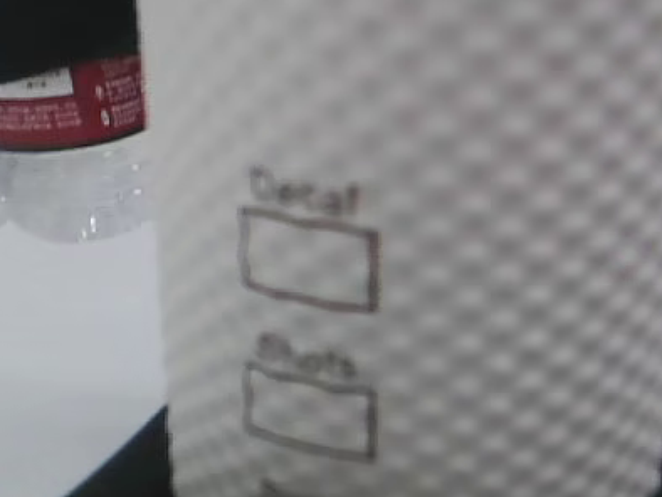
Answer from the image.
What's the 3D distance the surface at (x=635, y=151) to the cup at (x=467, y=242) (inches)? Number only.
0.6
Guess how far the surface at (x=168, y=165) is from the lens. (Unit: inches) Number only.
2.9
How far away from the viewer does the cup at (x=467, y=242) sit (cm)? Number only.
6.3
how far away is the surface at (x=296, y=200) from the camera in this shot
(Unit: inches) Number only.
2.6
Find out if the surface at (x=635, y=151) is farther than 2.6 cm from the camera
yes
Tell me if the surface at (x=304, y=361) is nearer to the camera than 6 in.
yes
